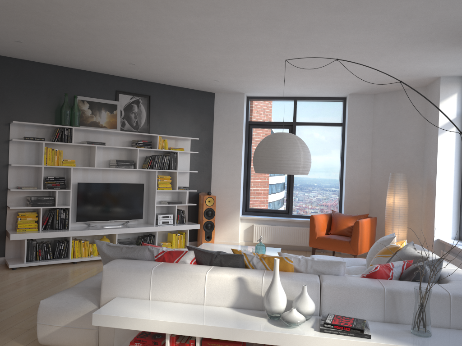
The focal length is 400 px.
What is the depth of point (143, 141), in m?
6.806
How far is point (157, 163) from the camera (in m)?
6.904
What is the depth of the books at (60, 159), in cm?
603.7
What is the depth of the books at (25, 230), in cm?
581.2
